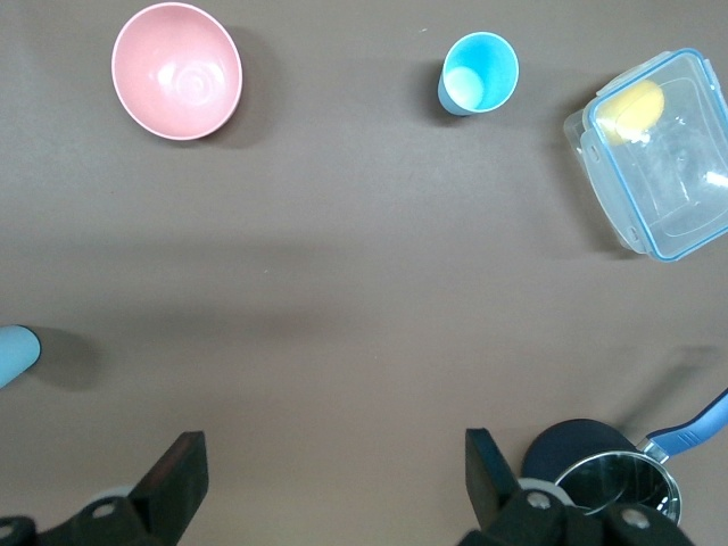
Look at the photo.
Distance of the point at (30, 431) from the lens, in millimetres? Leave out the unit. 578
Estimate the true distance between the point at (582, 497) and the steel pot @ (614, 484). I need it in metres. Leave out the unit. 0.047
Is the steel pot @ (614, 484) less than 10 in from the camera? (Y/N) N.
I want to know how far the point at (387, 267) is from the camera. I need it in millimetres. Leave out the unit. 551
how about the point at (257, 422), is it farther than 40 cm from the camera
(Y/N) Y.
